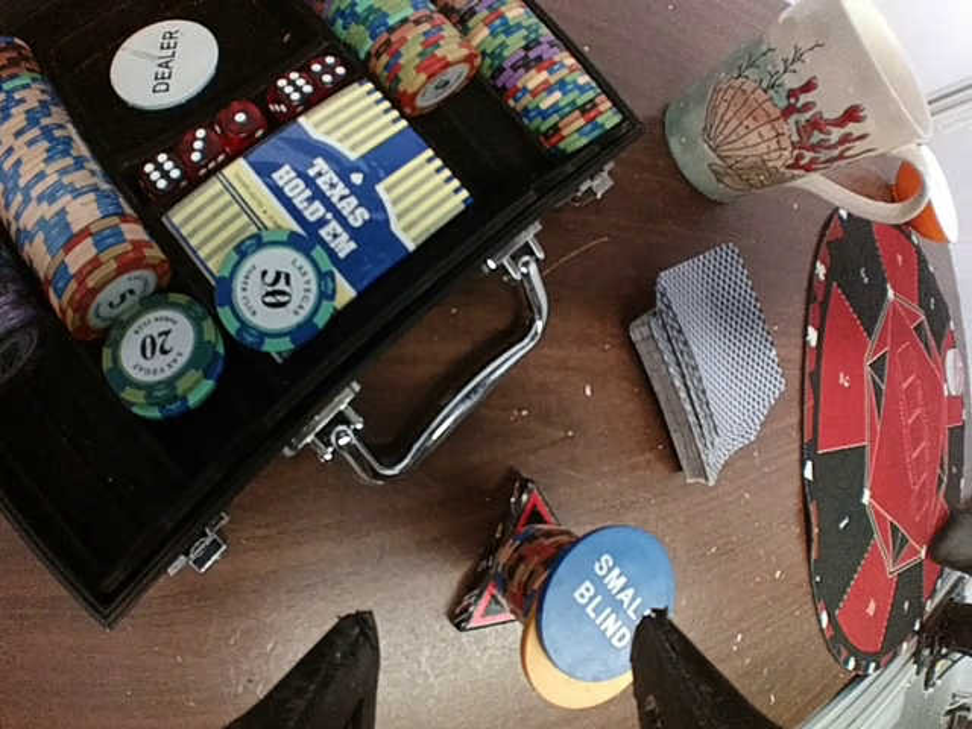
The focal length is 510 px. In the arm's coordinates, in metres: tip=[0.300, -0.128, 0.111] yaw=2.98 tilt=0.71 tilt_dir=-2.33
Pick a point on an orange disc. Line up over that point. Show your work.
Orange disc: at (565, 691)
Spot straight below the gripper: (390, 549)
Error right in the image: about 0.034 m
Error up in the image: about -0.034 m
Image right, in the arm's axes = (cos(yaw), sin(yaw)) = (cos(2.98), sin(2.98)) = (-0.987, 0.161)
Image up, in the arm's axes = (-sin(yaw), cos(yaw)) = (-0.161, -0.987)
Move = error right * image right + error up * image up = 0.034 * (-0.987, 0.161) + (-0.034) * (-0.161, -0.987) = (-0.028, 0.039) m
Target = tip + move = (0.300, -0.128) + (-0.028, 0.039) = (0.272, -0.089) m
Length of the move = sqrt((-0.028)^2 + 0.039^2) = 0.048 m
Lined up before moving (within 0.02 m)? 0.048 >= 0.02, so no
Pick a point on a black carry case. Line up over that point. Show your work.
Black carry case: at (110, 492)
Spot straight below the gripper: (390, 549)
Error right in the image: about -0.104 m
Error up in the image: about 0.021 m
Image right, in the arm's axes = (cos(yaw), sin(yaw)) = (cos(2.98), sin(2.98)) = (-0.987, 0.161)
Image up, in the arm's axes = (-sin(yaw), cos(yaw)) = (-0.161, -0.987)
Move = error right * image right + error up * image up = -0.104 * (-0.987, 0.161) + 0.021 * (-0.161, -0.987) = (0.099, -0.037) m
Target = tip + move = (0.300, -0.128) + (0.099, -0.037) = (0.399, -0.165) m
Length of the move = sqrt(0.099^2 + (-0.037)^2) = 0.106 m
Lined up before moving (within 0.02 m)? 0.106 >= 0.02, so no
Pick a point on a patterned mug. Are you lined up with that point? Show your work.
Patterned mug: at (822, 94)
Spot straight below the gripper: (390, 549)
Error right in the image: about 0.155 m
Error up in the image: about 0.190 m
Image right, in the arm's axes = (cos(yaw), sin(yaw)) = (cos(2.98), sin(2.98)) = (-0.987, 0.161)
Image up, in the arm's axes = (-sin(yaw), cos(yaw)) = (-0.161, -0.987)
Move = error right * image right + error up * image up = 0.155 * (-0.987, 0.161) + 0.190 * (-0.161, -0.987) = (-0.184, -0.163) m
Target = tip + move = (0.300, -0.128) + (-0.184, -0.163) = (0.116, -0.291) m
Length of the move = sqrt((-0.184)^2 + (-0.163)^2) = 0.246 m
Lined up (within 0.02 m)? 0.246 >= 0.02, so no
